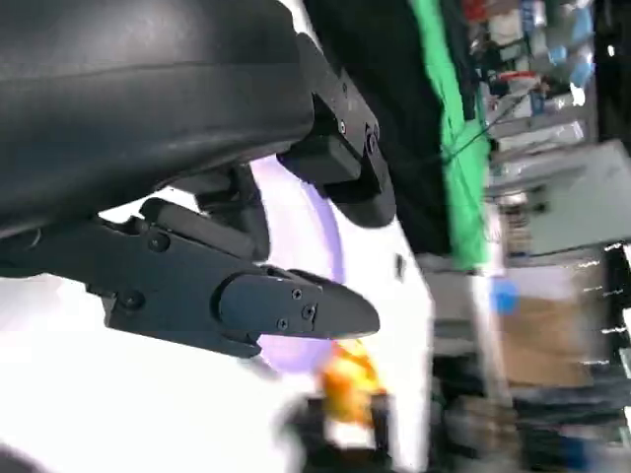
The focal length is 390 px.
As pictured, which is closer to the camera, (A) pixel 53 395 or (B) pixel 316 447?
(A) pixel 53 395

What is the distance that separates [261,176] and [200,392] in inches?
7.35

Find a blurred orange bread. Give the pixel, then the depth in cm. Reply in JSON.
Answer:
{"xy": [348, 379], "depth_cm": 39.5}

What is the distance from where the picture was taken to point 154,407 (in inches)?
9.14

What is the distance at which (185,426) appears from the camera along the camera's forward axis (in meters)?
0.250

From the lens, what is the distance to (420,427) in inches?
26.46

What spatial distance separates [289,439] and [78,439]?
19.5 centimetres

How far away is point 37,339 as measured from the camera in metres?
0.182

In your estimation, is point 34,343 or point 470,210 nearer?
point 34,343

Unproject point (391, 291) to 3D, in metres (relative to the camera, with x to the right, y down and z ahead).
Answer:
(0.116, 0.087, 0.638)

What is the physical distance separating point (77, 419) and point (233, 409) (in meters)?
0.118

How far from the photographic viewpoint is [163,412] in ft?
0.776

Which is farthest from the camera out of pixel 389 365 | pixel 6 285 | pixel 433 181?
pixel 433 181

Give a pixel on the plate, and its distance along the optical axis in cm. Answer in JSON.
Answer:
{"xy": [310, 246], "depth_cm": 41.4}

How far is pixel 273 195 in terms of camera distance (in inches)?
14.38

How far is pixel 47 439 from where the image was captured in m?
0.181

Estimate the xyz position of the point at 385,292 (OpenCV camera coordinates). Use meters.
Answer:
(0.100, 0.085, 0.610)

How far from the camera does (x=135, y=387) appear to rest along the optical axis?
22.3cm

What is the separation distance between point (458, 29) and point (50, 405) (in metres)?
0.931
